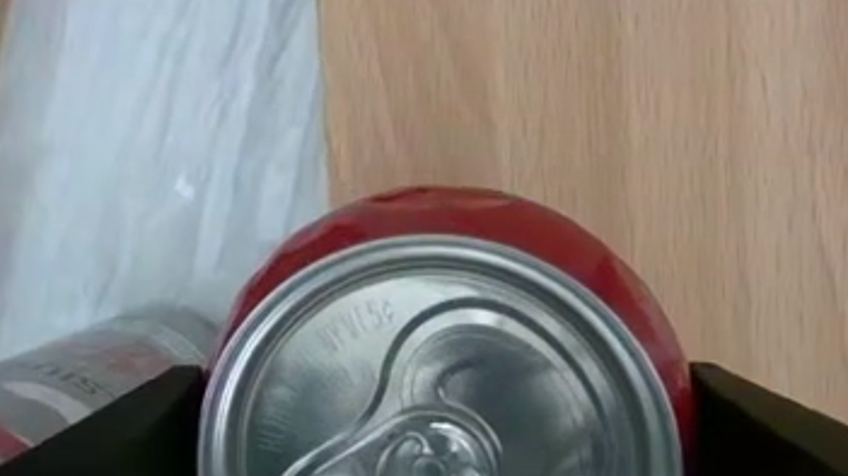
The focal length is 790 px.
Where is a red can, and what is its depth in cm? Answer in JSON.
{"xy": [452, 411], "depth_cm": 8.7}
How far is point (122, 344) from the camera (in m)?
0.199
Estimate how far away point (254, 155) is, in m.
0.248
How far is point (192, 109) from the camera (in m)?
0.248
